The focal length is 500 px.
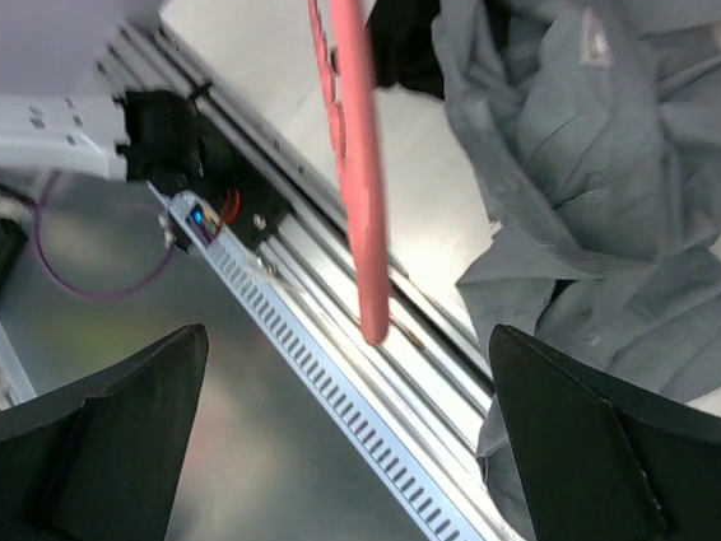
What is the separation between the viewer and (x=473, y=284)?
382 mm

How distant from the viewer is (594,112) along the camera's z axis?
305mm

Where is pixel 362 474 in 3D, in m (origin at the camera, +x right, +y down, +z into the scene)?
(0.002, 0.193, 0.472)

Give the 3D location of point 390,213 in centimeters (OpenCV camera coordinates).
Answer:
(2.9, -5.6, 48.9)

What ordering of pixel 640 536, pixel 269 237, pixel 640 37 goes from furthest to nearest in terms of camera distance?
pixel 269 237
pixel 640 37
pixel 640 536

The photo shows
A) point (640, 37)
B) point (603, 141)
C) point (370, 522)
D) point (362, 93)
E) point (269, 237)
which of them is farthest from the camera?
point (269, 237)

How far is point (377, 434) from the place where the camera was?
0.470 metres

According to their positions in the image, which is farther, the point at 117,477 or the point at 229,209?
the point at 229,209

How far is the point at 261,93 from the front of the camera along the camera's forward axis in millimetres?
573

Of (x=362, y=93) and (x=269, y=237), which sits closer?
(x=362, y=93)

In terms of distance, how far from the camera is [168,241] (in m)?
0.597

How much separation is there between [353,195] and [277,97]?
1.468 feet

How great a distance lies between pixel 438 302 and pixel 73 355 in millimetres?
506

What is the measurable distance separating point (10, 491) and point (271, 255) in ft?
1.581

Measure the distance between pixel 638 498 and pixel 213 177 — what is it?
513 millimetres

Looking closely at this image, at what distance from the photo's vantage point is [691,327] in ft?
1.112

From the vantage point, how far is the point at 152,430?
108 millimetres

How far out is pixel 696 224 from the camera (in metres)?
0.328

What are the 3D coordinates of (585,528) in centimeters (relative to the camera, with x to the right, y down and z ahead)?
(4.1, 4.7, 9.0)

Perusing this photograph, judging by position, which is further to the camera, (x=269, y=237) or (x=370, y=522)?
(x=269, y=237)

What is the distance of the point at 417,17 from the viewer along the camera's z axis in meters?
0.459

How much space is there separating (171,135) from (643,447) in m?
0.458

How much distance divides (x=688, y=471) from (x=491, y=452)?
32.8cm
